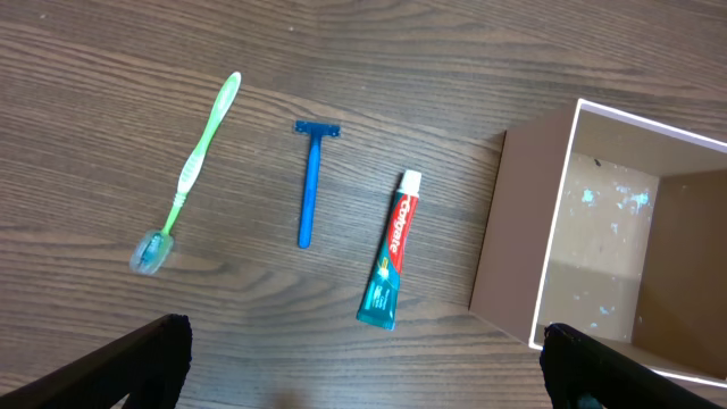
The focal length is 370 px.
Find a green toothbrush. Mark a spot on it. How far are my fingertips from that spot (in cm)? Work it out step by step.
Where the fingertips would meet: pixel (361, 336), depth ~ 9.5 cm
Green toothbrush: pixel (152, 250), depth ~ 29.8 cm
Forward = object depth - fingertip depth = 29.8 - 9.5 = 20.3 cm
Right of the fingertips ~ -17.1 cm
Down from the fingertips ~ 0.3 cm
Total distance = sqrt(forward**2 + right**2 + down**2) = sqrt(20.3**2 + (-17.1)**2 + 0.3**2) = 26.5 cm
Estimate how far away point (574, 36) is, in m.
0.387
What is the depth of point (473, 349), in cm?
35.7
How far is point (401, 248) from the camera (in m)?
0.333
